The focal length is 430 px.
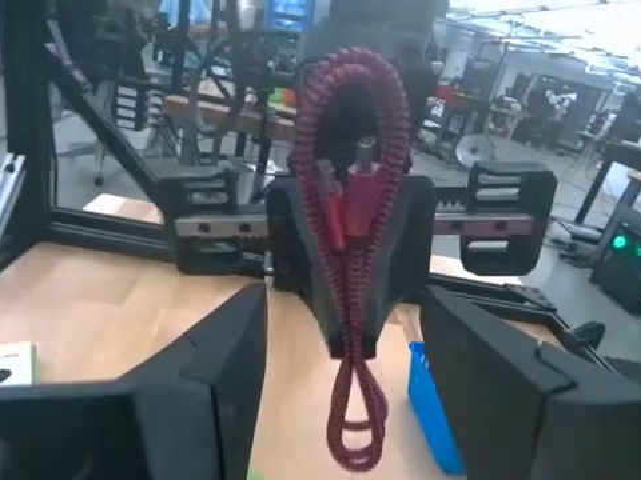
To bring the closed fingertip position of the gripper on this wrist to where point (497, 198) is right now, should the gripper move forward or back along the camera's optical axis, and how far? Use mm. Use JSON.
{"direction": "forward", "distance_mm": 97}

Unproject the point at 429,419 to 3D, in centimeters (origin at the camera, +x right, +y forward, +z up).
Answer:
(9.6, 38.2, -15.8)

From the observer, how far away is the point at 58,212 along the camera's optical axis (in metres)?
0.563

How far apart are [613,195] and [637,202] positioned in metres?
0.230

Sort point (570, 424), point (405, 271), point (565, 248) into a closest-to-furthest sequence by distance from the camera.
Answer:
point (570, 424)
point (405, 271)
point (565, 248)

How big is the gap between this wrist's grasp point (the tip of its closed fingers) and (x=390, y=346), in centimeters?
42.4

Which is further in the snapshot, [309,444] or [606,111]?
[606,111]

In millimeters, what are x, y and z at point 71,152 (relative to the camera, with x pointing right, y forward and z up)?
(-1735, 2986, 609)

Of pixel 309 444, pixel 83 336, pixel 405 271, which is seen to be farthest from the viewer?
pixel 83 336

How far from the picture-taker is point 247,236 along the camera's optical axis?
22.2 centimetres

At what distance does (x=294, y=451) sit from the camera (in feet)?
1.142

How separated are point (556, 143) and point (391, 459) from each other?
15.308ft

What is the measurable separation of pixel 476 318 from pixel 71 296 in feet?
1.573

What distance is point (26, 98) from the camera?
1.554 ft

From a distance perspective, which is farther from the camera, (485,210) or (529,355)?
(485,210)

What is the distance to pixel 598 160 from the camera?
406.5 cm

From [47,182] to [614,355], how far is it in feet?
9.116

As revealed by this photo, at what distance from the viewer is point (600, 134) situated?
4.065 meters

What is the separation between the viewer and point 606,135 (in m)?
3.893

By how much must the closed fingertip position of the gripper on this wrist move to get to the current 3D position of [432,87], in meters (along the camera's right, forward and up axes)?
(0.041, 0.089, 0.088)

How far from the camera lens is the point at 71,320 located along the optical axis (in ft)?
1.402

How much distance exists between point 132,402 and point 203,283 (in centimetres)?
52.4

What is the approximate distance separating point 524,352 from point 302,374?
385mm

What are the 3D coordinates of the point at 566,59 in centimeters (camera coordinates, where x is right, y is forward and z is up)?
(234.5, 410.0, 172.3)

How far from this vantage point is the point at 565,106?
4.182m

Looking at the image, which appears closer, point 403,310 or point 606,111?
point 403,310

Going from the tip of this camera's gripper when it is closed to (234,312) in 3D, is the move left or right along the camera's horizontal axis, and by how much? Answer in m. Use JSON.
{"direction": "left", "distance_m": 0.026}
